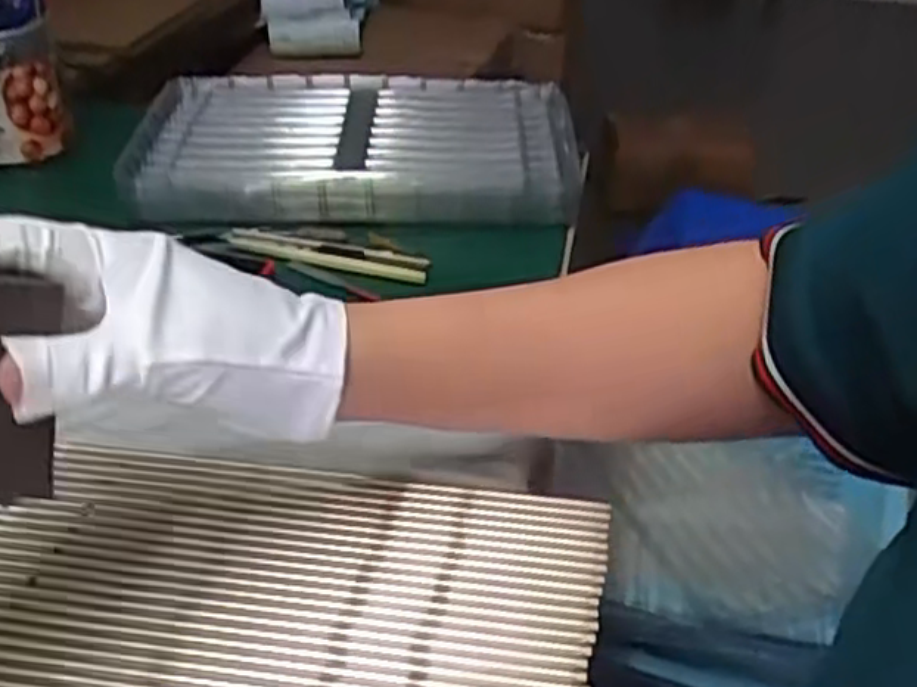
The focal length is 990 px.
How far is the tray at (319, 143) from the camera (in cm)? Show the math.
Endpoints: (119, 156), (581, 159)
Actual span ≈ 32.0 cm
Span in the image = √((581 − 119)² + (159 − 156)²) = 462 px
Depth = focal length × actual span / span in the image = 990 × 32.0 / 462 = 68.6 cm
